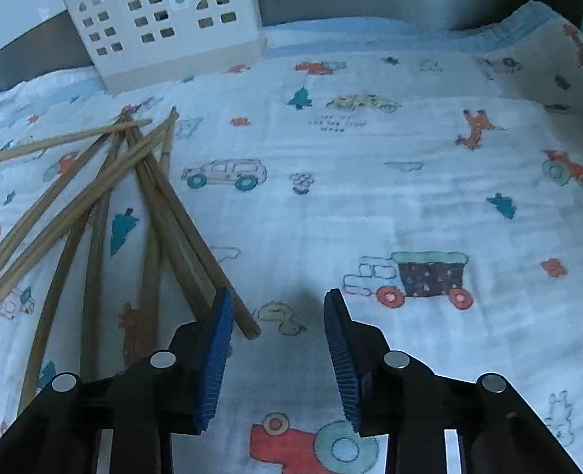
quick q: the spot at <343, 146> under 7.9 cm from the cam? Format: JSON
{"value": false}
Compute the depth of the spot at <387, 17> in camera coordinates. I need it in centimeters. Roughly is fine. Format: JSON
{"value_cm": 32}
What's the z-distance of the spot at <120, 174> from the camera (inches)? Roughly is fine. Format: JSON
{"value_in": 8}
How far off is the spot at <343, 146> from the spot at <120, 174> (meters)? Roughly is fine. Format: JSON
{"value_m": 0.15}
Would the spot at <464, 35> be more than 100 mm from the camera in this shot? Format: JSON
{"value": true}
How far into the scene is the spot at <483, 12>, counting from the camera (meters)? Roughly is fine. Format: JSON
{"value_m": 0.29}
